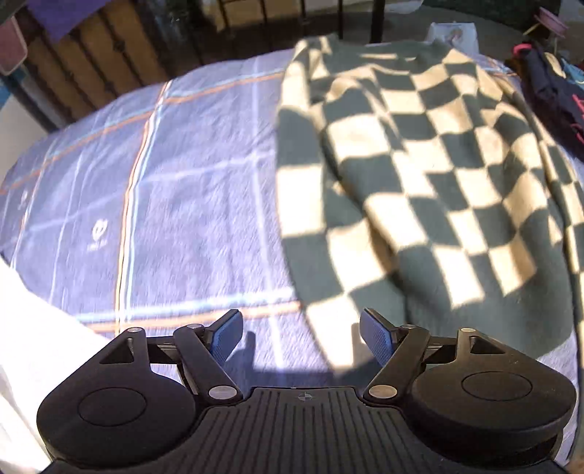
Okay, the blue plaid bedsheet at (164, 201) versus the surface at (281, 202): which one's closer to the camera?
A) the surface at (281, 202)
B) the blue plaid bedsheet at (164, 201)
A

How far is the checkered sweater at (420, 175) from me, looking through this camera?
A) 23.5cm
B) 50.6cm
A

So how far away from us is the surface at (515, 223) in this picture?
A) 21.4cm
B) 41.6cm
A

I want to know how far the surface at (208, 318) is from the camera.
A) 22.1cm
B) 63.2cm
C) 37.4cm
A

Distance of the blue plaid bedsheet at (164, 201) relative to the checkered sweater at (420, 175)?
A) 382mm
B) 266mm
B

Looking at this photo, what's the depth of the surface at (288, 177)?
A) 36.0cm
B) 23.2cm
B

